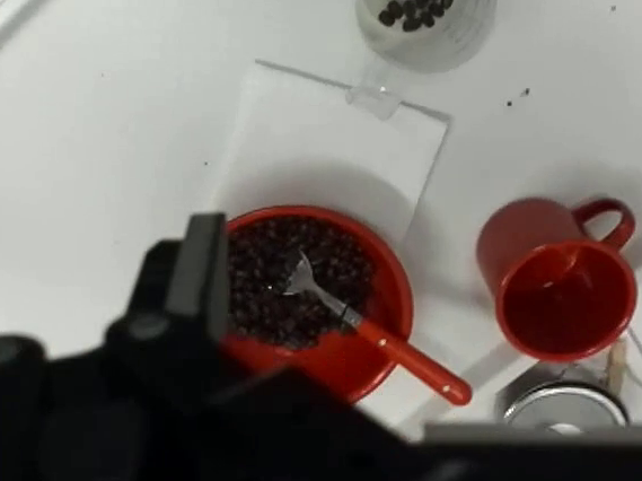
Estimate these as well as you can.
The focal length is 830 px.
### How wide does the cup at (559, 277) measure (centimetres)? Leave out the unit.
9

